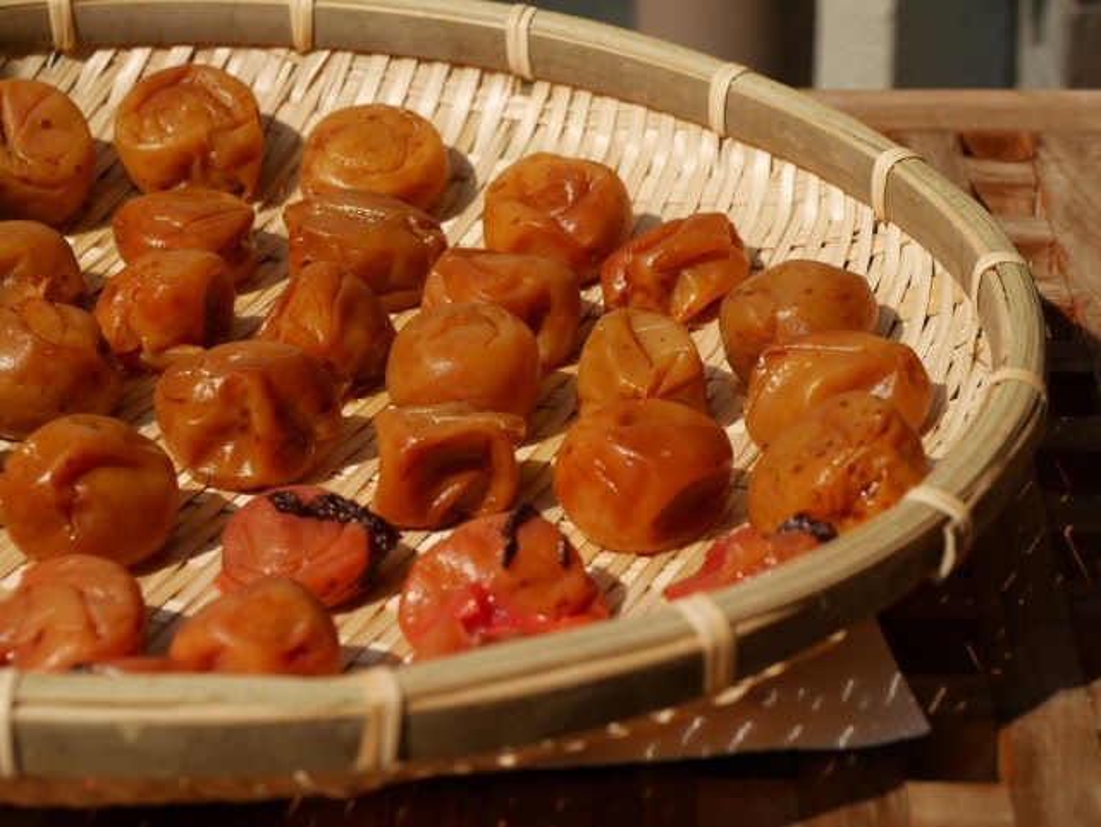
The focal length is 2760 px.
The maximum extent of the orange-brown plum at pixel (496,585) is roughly 1.5 inches.
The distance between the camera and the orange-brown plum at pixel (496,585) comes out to 21.6 inches.
